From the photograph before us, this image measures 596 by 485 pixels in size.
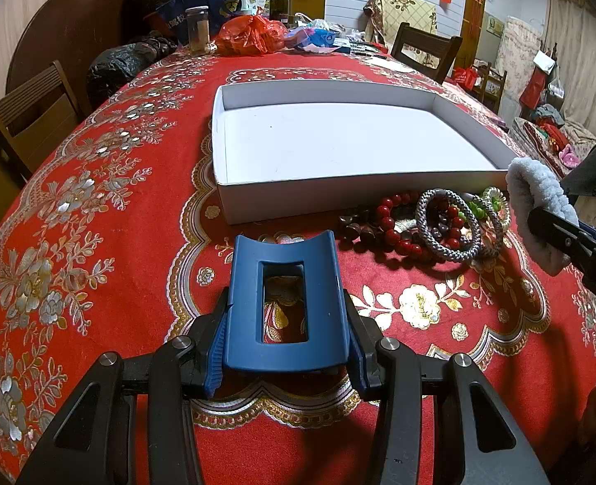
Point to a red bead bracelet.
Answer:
[391, 230]

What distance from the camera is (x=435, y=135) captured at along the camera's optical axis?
0.276 meters

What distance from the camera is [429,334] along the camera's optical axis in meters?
0.123

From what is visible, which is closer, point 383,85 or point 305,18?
point 383,85

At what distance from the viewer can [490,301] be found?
135 millimetres

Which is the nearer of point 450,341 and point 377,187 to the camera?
point 450,341

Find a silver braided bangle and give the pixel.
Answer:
(447, 223)

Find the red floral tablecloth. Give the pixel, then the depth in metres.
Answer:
(101,254), 0.142 metres

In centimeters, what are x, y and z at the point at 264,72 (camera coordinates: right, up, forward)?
(-6.3, 33.6, 42.2)

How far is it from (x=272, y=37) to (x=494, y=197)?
70.1 cm

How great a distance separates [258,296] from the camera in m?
0.108

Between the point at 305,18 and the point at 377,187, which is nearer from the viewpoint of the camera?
the point at 377,187

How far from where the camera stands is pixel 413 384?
6.0 centimetres

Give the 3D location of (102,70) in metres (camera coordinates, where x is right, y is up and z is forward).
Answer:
(-0.622, 0.553, 0.493)

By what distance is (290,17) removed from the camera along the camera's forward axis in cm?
73.4

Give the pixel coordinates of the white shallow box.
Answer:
[329, 197]

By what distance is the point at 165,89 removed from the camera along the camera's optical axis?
1.221 ft

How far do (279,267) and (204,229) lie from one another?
0.231 feet

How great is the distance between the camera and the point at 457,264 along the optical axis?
154mm

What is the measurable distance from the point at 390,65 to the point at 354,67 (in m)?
0.192

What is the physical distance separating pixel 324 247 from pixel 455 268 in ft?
0.343
